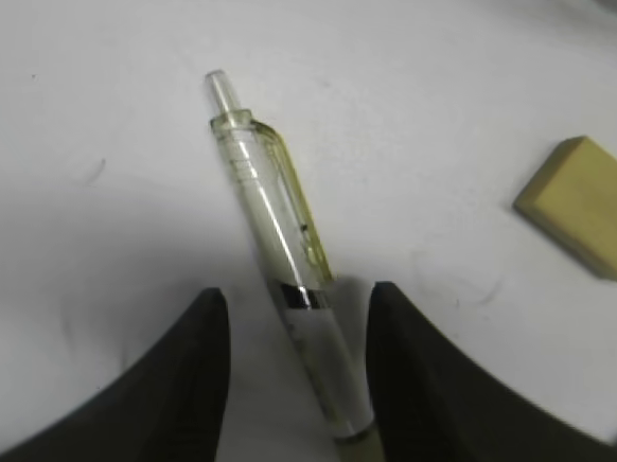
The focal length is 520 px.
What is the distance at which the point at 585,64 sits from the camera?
13.3 cm

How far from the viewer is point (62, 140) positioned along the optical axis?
13.2 centimetres

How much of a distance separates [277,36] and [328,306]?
0.070 m

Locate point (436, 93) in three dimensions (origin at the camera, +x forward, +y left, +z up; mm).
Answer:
(133, -33, 35)

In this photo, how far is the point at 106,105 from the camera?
132mm

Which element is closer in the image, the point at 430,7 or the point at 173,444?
the point at 173,444

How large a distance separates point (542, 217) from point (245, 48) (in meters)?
0.084

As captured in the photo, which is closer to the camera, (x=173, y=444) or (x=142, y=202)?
(x=173, y=444)

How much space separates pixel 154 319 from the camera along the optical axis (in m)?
0.134

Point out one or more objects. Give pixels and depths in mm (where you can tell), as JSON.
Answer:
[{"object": "tan eraser", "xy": [584, 205], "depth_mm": 124}, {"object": "clear pen", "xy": [283, 269]}]

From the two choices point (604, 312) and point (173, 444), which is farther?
point (604, 312)

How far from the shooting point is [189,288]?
134 mm

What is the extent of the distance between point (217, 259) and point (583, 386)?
0.100 metres

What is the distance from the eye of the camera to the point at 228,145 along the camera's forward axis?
0.432 ft

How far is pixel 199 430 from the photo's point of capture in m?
0.091

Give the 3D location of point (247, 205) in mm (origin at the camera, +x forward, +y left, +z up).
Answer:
(133, 16, 7)

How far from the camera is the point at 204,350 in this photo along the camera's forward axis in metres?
0.093

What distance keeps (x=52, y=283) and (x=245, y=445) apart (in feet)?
0.211
